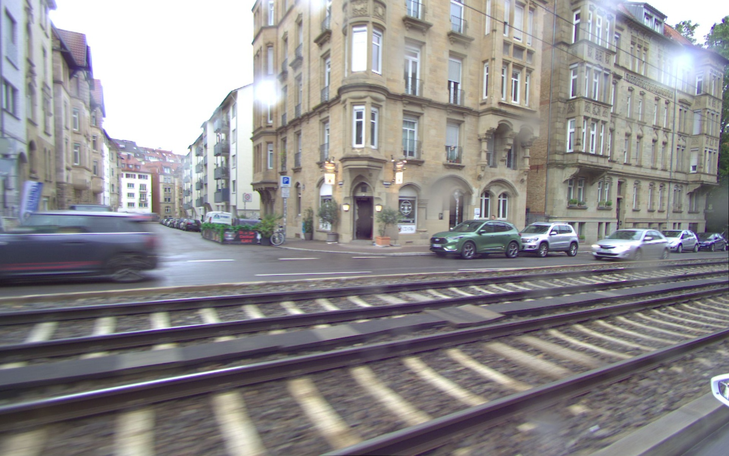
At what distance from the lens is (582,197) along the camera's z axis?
28115 mm

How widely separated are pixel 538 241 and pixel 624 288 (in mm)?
9918

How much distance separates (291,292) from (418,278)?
10.8 ft

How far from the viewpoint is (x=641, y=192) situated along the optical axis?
32.6m

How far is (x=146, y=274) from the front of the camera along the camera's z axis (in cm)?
819

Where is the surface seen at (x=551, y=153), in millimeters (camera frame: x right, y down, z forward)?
(12774, -5134, 25887)

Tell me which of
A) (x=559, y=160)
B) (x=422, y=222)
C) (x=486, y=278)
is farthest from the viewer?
(x=559, y=160)

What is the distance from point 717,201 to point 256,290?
175ft

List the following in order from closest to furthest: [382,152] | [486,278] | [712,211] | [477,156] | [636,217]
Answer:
1. [486,278]
2. [382,152]
3. [477,156]
4. [636,217]
5. [712,211]

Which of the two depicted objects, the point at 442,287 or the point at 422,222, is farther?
the point at 422,222

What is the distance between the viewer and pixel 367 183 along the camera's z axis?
1912cm

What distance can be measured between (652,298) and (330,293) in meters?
6.51

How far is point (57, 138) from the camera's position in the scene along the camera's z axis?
33.1 m

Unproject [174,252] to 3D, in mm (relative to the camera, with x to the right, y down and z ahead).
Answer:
(-4107, 439, 7971)

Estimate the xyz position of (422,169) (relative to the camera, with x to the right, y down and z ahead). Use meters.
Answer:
(2.90, -3.14, 19.90)

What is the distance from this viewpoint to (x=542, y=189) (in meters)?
26.5

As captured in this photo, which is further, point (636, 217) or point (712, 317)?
point (636, 217)

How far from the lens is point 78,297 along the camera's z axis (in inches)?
225

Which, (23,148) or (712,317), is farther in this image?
(23,148)

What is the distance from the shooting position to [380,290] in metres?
7.71

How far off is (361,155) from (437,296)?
11295 millimetres

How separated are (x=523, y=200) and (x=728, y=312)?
1778 cm

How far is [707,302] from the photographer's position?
26.2 feet
